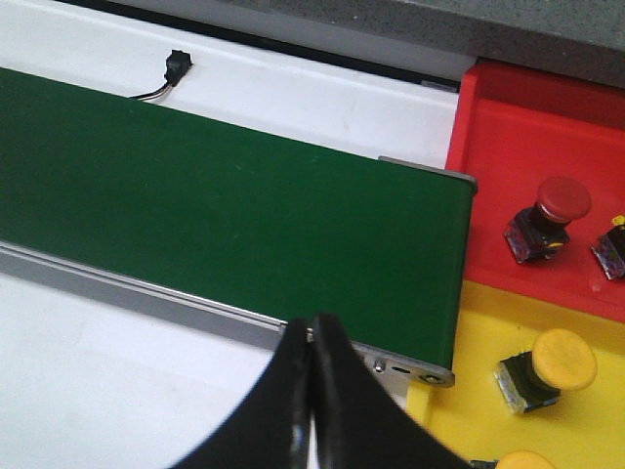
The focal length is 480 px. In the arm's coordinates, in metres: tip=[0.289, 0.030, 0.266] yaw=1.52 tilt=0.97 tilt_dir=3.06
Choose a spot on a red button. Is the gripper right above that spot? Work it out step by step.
Red button: at (554, 213)
Where the gripper would land: below the image
Gap right in the image ≈ 0.179 m
Gap up in the image ≈ 0.164 m
Image right, in the arm's axes = (cos(yaw), sin(yaw)) = (cos(1.52), sin(1.52)) = (0.051, 0.999)
Image up, in the arm's axes = (-sin(yaw), cos(yaw)) = (-0.999, 0.051)
Move = gap right · image right + gap up · image up = 0.179 · (0.051, 0.999) + 0.164 · (-0.999, 0.051) = (-0.155, 0.187) m
Goal = tip + move = (0.289, 0.030) + (-0.155, 0.187) = (0.134, 0.217) m
Distance to move = √((-0.155)² + 0.187²) = 0.243 m
Lined up (within 0.02 m)? 0.243 ≥ 0.02, so no
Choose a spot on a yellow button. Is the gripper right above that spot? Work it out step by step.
Yellow button: at (552, 366)
Where the gripper would land: below the image
Gap right in the image ≈ 0.145 m
Gap up in the image ≈ 0.053 m
Image right, in the arm's axes = (cos(yaw), sin(yaw)) = (cos(1.52), sin(1.52)) = (0.051, 0.999)
Image up, in the arm's axes = (-sin(yaw), cos(yaw)) = (-0.999, 0.051)
Move = gap right · image right + gap up · image up = 0.145 · (0.051, 0.999) + 0.053 · (-0.999, 0.051) = (-0.046, 0.148) m
Goal = tip + move = (0.289, 0.030) + (-0.046, 0.148) = (0.243, 0.178) m
Distance to move = √((-0.046)² + 0.148²) = 0.155 m
Lined up (within 0.02 m)? 0.155 ≥ 0.02, so no
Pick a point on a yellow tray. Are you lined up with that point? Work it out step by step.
Yellow tray: at (469, 401)
Where the gripper would land: below the image
Gap right in the image ≈ 0.117 m
Gap up in the image ≈ 0.053 m
Image right, in the arm's axes = (cos(yaw), sin(yaw)) = (cos(1.52), sin(1.52)) = (0.051, 0.999)
Image up, in the arm's axes = (-sin(yaw), cos(yaw)) = (-0.999, 0.051)
Move = gap right · image right + gap up · image up = 0.117 · (0.051, 0.999) + 0.053 · (-0.999, 0.051) = (-0.047, 0.120) m
Goal = tip + move = (0.289, 0.030) + (-0.047, 0.120) = (0.242, 0.150) m
Distance to move = √((-0.047)² + 0.120²) = 0.129 m
Lined up (within 0.02 m)? 0.129 ≥ 0.02, so no
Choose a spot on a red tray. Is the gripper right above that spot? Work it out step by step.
Red tray: at (498, 147)
Where the gripper would land: below the image
Gap right in the image ≈ 0.190 m
Gap up in the image ≈ 0.291 m
Image right, in the arm's axes = (cos(yaw), sin(yaw)) = (cos(1.52), sin(1.52)) = (0.051, 0.999)
Image up, in the arm's axes = (-sin(yaw), cos(yaw)) = (-0.999, 0.051)
Move = gap right · image right + gap up · image up = 0.190 · (0.051, 0.999) + 0.291 · (-0.999, 0.051) = (-0.281, 0.205) m
Goal = tip + move = (0.289, 0.030) + (-0.281, 0.205) = (0.008, 0.235) m
Distance to move = √((-0.281)² + 0.205²) = 0.348 m
Lined up (within 0.02 m)? 0.348 ≥ 0.02, so no
